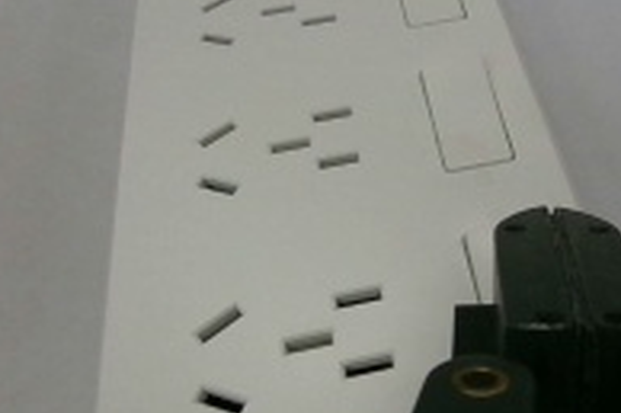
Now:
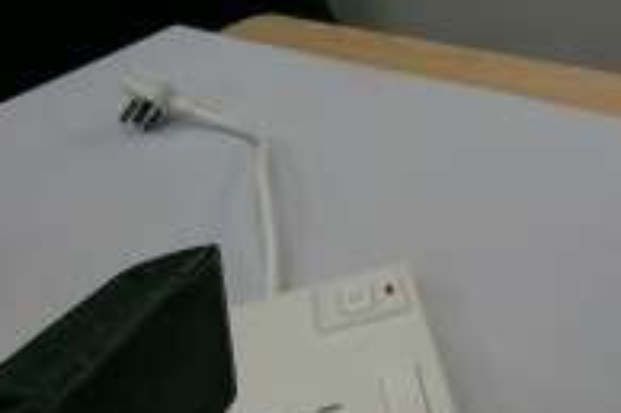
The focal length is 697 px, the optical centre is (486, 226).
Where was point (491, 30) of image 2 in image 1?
out of view
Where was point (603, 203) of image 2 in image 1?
out of view
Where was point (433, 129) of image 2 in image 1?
out of view
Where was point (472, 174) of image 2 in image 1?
out of view
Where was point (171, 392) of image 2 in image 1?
on the gripper
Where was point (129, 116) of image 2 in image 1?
out of view
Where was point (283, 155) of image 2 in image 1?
out of view
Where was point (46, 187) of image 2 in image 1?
out of view
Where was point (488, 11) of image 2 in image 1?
out of view
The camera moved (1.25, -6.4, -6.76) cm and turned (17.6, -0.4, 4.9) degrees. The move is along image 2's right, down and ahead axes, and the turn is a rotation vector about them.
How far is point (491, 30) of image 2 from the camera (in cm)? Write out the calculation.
Match in image 1: out of view, so can't triangulate
Depth ≈ 166.5 cm
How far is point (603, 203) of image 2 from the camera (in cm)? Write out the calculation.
Match in image 1: out of view, so can't triangulate
Depth ≈ 36.4 cm
